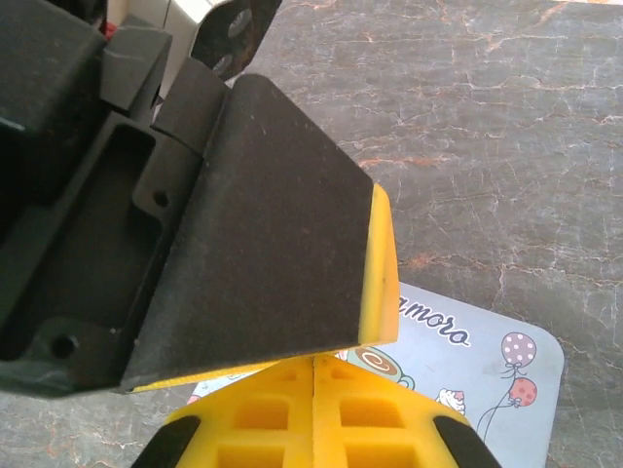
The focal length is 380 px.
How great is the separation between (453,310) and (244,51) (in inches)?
6.36

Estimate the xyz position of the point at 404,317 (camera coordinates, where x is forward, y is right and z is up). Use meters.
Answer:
(0.209, 0.049, -0.047)

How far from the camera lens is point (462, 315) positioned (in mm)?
202

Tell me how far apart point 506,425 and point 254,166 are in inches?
6.98

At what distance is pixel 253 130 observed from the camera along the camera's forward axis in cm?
6.9

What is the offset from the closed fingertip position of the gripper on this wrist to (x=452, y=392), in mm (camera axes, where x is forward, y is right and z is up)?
(92, 67, -44)

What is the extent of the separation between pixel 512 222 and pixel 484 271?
4.8cm

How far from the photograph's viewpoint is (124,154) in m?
0.064

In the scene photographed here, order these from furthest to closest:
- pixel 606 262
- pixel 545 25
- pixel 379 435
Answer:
1. pixel 545 25
2. pixel 606 262
3. pixel 379 435

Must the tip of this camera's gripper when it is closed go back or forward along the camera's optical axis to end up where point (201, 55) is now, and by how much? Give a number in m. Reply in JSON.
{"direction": "forward", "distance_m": 0.021}

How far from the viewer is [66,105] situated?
0.046m

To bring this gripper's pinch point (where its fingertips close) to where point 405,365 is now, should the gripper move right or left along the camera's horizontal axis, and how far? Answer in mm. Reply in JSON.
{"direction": "right", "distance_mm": 46}

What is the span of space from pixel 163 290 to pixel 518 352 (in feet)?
0.613

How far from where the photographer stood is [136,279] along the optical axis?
59mm

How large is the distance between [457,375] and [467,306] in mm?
37

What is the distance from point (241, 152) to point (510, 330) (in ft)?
0.594

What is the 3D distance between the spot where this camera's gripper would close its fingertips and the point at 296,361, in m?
0.011

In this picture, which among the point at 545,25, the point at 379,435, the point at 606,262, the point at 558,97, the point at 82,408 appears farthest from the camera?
the point at 545,25

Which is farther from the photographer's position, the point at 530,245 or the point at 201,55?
the point at 530,245

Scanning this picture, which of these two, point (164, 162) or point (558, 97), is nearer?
point (164, 162)

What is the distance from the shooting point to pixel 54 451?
300 mm

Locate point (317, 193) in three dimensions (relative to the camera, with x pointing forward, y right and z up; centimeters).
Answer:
(7.3, 0.0, 0.7)

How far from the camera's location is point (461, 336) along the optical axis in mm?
197

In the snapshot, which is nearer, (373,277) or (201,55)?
(373,277)

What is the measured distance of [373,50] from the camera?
441 millimetres

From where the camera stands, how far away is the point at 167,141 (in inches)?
2.53

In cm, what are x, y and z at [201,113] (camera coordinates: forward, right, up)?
(7.1, -2.1, 2.2)
